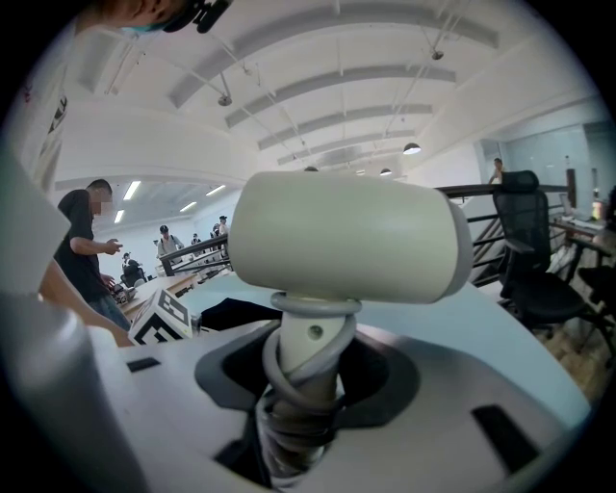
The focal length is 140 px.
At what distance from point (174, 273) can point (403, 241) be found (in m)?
2.335

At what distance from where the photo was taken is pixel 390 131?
4.123 metres

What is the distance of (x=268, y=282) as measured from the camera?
0.080 m

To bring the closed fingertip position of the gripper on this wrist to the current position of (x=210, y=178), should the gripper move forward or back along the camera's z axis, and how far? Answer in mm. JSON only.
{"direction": "forward", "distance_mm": 2446}

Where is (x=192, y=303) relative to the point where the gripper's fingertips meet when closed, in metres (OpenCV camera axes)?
(-0.546, 0.203, 0.450)

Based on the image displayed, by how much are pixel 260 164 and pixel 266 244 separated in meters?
5.531

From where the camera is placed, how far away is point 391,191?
0.068 m

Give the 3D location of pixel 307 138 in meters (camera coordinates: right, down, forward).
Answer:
(-0.074, -3.850, 4.290)

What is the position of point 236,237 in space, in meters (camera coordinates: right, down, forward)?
(-0.039, -0.007, 0.072)

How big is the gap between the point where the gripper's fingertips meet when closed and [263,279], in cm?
5.0

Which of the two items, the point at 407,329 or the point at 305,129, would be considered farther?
the point at 305,129

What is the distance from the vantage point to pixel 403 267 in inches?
2.58

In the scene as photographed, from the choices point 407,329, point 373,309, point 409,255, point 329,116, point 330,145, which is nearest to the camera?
point 409,255

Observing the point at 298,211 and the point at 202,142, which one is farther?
the point at 202,142

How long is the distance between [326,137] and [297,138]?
1.114m

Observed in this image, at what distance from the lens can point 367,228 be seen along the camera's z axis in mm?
66

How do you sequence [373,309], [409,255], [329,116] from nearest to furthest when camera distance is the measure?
[409,255], [373,309], [329,116]

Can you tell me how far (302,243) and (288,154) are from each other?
634.9 cm

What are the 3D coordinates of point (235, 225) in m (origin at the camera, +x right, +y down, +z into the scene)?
(-0.040, -0.013, 0.072)

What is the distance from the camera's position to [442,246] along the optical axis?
6.3 centimetres

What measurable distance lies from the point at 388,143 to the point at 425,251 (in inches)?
288.72

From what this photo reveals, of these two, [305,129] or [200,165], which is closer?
[200,165]

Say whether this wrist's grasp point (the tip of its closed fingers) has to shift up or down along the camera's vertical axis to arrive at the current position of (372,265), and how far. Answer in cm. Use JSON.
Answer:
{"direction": "up", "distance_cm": 4.6}

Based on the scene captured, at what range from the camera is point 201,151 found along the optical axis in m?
2.280

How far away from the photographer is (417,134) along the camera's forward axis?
3.940m

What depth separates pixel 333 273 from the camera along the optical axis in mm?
70

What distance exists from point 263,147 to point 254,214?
18.010 ft
